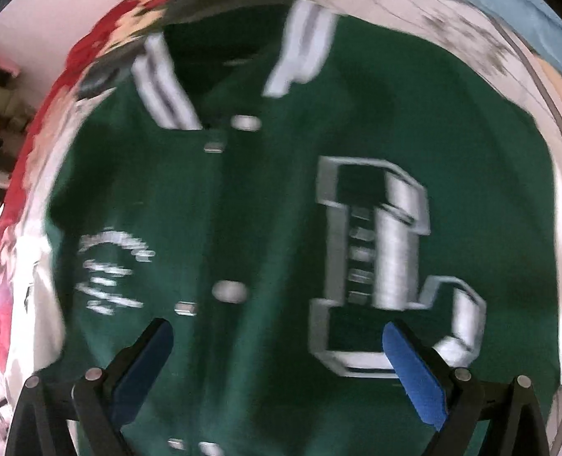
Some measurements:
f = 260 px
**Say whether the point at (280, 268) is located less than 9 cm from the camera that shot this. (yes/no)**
no

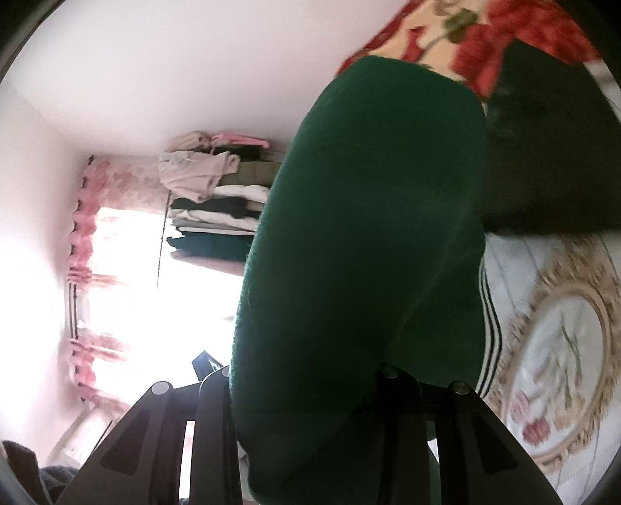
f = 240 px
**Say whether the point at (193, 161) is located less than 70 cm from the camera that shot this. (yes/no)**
no

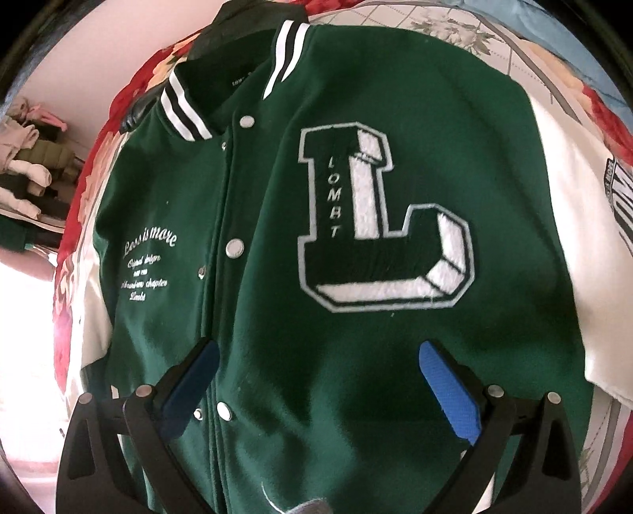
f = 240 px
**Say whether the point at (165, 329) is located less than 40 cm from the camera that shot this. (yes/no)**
yes

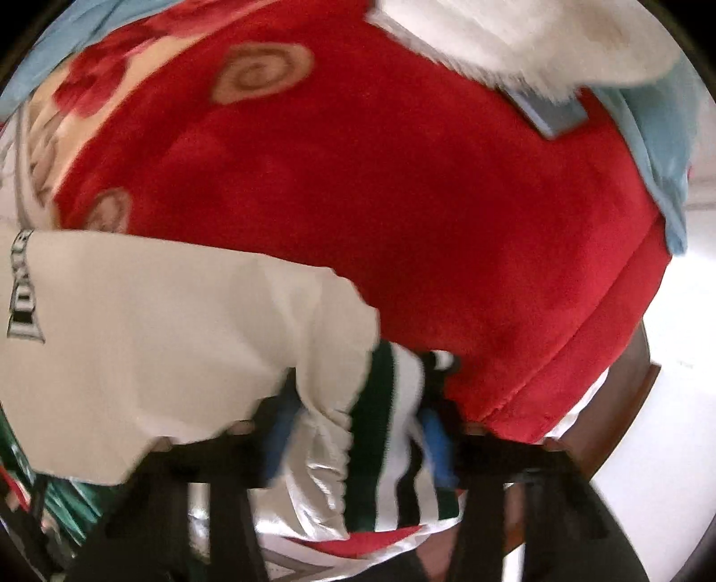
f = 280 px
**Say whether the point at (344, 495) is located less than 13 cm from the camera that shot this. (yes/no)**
yes

